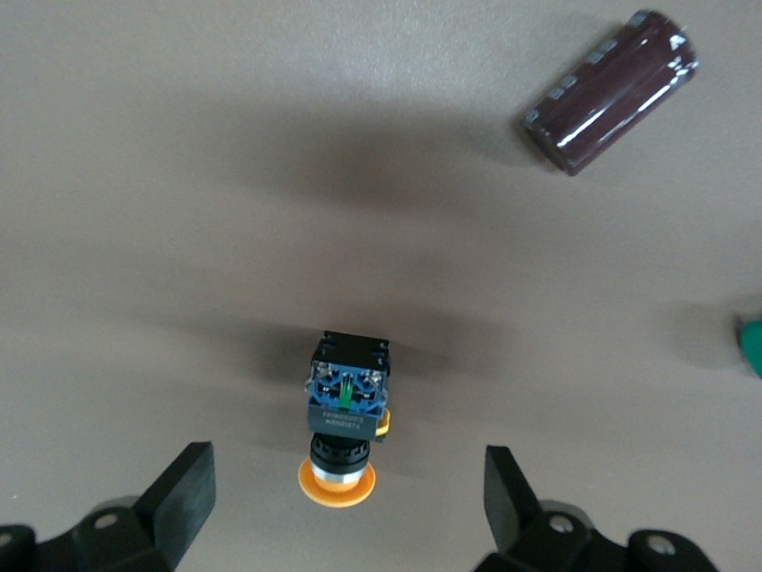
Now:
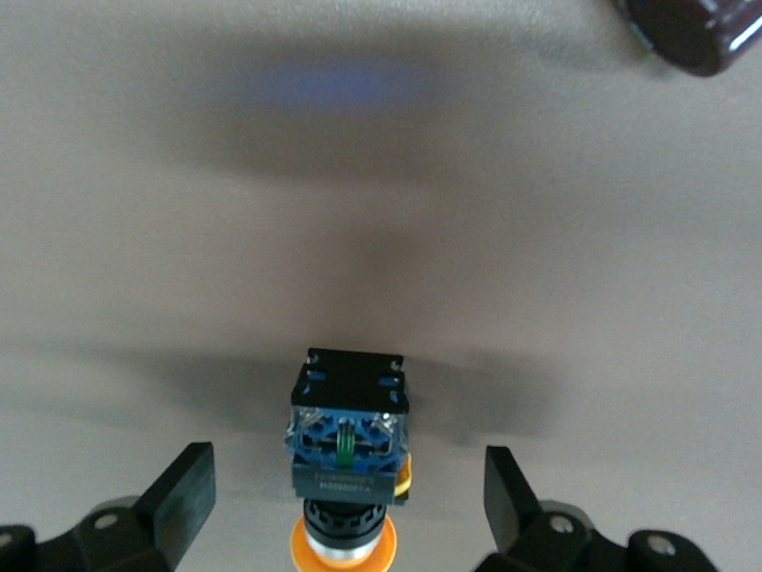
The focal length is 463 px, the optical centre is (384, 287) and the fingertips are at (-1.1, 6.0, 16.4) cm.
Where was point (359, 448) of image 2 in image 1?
[354, 395]
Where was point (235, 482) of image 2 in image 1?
[259, 431]
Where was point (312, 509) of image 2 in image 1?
[317, 444]
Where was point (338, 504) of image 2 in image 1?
[337, 438]
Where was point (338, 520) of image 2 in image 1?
[335, 451]
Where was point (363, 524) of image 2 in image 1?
[353, 456]
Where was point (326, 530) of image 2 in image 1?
[327, 458]
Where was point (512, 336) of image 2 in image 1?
[463, 330]
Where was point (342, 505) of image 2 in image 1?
[339, 439]
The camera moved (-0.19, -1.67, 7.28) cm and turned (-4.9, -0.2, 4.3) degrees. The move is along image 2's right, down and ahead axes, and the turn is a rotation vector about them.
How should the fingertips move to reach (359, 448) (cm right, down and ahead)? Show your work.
Same point in image 1: (354, 395)
Lens distortion: small
Without the rotation = (354, 395) rotated by (4.9, 0.2, -4.3) degrees = (363, 356)
Disparity in y = 356 - 448 = -92 px
Pixels from centre = 356 - 287 = 69 px
Depth = (focal length * move down - pixels from centre * move ahead) / disparity = (463 * (-1.67) - 69 * 7.28) / (-92) = (-773.21 - 502.32) / (-92) = -1275.53 / (-92) = 13.9 cm
Right of the camera = (x - centre x) * depth / focal length = (359 - 384) * 13.9 / 463 = -0.8 cm
Down from the camera = (y - centre y) * depth / focal length = (448 - 287) * 13.9 / 463 = 4.8 cm
From the fingertips = (right, down, depth) - fingertips = (-0.8, 4.8, 13.9) - (-1.1, 6.0, 16.4) = (0.3, -1.2, -2.5) cm
If I closed now, would that point be between the fingertips? maybe
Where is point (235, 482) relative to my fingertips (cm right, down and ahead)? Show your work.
Same point in image 1: (259, 431)
Lens distortion: small
Without the rotation = (259, 431) rotated by (4.9, 0.2, -4.3) degrees = (273, 397)
Disparity in y = 397 - 482 = -85 px
Pixels from centre = 397 - 287 = 110 px
Depth = (focal length * move down - pixels from centre * move ahead) / disparity = (463 * (-1.67) - 110 * 7.28) / (-85) = (-773.21 - 800.8) / (-85) = -1574.01 / (-85) = 18.5 cm
Right of the camera = (x - centre x) * depth / focal length = (235 - 384) * 18.5 / 463 = -6.0 cm
Down from the camera = (y - centre y) * depth / focal length = (482 - 287) * 18.5 / 463 = 7.8 cm
From the fingertips = (right, down, depth) - fingertips = (-6.0, 7.8, 18.5) - (-1.1, 6.0, 16.4) = (-4.9, 1.8, 2.1) cm
If I closed now, would that point be between the fingertips? no
